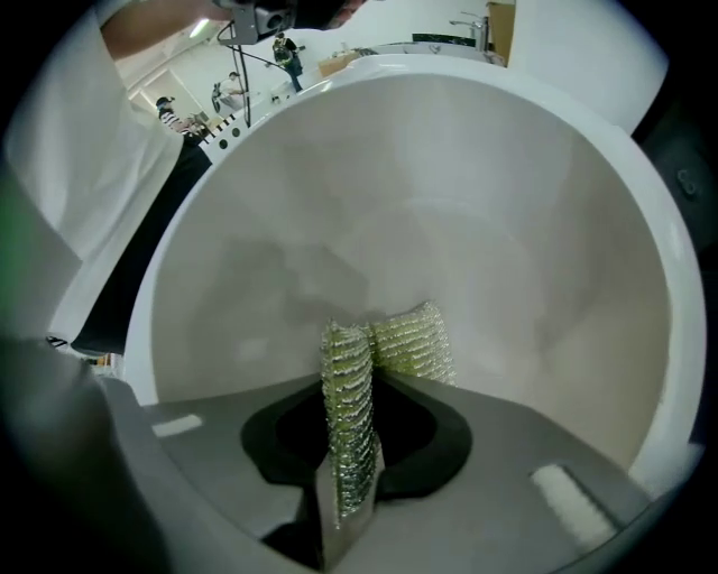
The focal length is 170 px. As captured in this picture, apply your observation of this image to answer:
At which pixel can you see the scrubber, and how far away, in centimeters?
(412,342), 11.1 centimeters

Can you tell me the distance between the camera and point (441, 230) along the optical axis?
0.389ft

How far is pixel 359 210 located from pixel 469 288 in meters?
0.10

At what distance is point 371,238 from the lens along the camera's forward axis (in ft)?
0.39

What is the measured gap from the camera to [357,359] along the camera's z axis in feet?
0.28

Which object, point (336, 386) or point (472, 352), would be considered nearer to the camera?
point (336, 386)

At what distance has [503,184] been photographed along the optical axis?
9.9cm

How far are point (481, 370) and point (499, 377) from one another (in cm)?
1.7

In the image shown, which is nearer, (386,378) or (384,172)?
(386,378)

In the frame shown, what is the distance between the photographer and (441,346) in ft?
0.37

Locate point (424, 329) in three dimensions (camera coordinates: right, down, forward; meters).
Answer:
(0.046, 0.031, 0.114)

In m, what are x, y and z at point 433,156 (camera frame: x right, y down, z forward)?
(0.055, -0.097, 0.103)

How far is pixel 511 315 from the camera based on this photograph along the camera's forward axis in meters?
0.11

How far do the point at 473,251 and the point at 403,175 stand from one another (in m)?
0.08

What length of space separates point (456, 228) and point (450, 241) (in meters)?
0.01

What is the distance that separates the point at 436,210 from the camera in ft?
0.39

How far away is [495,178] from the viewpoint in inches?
3.92
